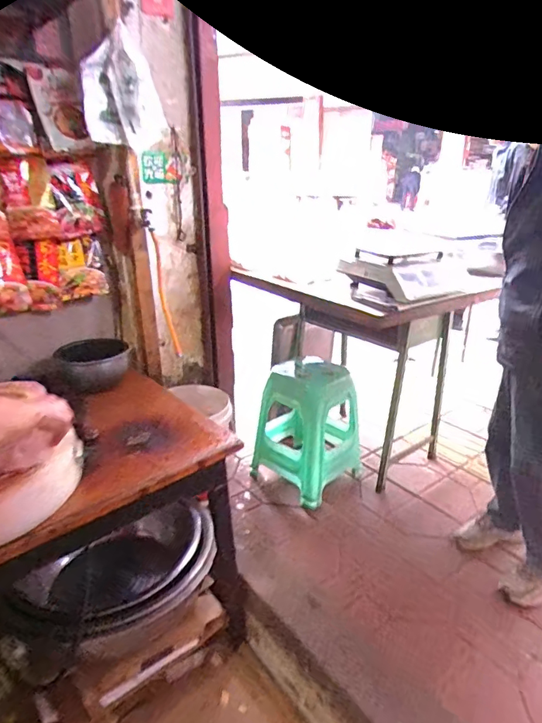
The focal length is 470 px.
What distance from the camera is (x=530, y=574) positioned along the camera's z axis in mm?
1353

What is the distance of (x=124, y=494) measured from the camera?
102.9 cm

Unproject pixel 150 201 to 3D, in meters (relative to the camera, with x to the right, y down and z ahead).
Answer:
(-0.397, -0.525, 1.532)

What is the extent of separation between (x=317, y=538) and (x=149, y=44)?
5.318 feet

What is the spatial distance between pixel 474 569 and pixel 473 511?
240 millimetres

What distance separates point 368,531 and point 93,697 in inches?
36.30

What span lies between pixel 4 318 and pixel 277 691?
4.406 ft

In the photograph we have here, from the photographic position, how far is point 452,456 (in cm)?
201.7

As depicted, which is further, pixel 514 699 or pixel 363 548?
pixel 363 548

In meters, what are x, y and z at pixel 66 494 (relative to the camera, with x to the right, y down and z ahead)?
(-0.443, 0.287, 1.011)

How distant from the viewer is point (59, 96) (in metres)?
1.33

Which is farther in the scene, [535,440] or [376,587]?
[376,587]

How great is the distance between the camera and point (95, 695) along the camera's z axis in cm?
117.0

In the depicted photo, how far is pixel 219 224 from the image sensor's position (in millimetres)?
1733

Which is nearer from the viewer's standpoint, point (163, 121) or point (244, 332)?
point (163, 121)

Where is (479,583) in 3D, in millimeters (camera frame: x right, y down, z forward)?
(626, 665, 1400)

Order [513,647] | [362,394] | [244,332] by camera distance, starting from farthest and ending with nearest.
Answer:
[362,394], [244,332], [513,647]

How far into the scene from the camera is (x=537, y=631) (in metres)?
1.25

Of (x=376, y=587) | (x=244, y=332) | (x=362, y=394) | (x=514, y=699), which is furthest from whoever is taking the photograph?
(x=362, y=394)

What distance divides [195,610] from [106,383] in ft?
2.32

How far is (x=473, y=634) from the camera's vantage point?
4.129 feet

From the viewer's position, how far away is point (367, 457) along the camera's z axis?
195.9cm

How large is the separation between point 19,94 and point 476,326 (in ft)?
8.01
